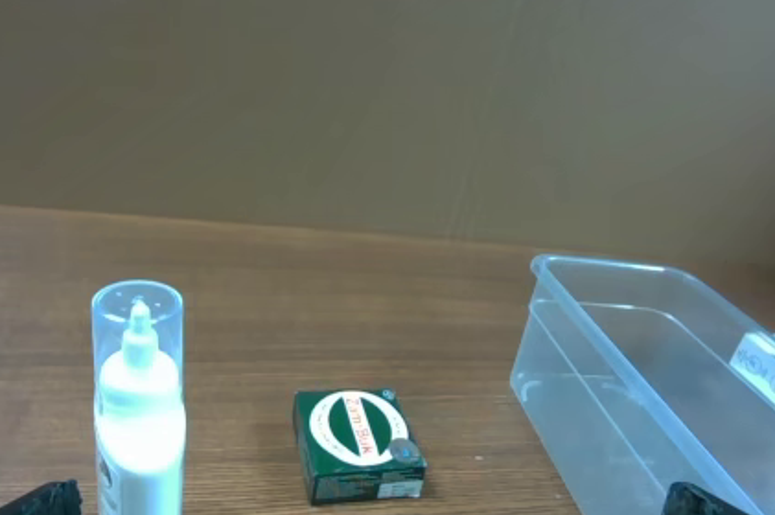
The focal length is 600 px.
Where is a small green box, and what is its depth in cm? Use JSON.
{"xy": [363, 462], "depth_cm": 31.6}
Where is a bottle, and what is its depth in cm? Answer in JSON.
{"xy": [135, 306], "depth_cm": 20.7}
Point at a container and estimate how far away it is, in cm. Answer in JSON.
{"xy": [650, 418], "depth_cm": 27.7}
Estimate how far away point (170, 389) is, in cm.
20.7
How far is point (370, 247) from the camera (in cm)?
60.8
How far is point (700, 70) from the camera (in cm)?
60.6
